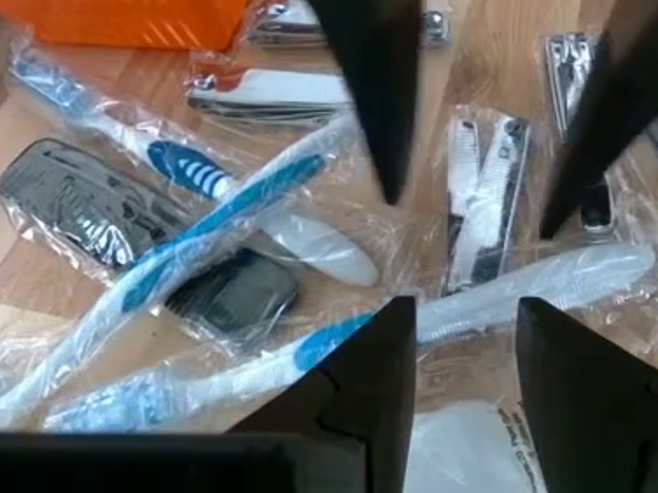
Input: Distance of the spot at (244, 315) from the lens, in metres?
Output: Maybe 0.171 metres.
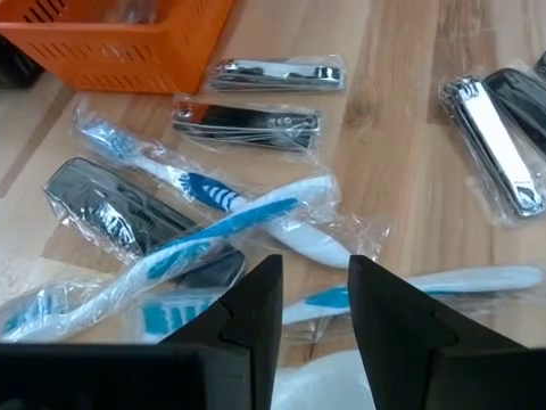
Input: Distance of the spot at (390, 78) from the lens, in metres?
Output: Maybe 0.210 metres.
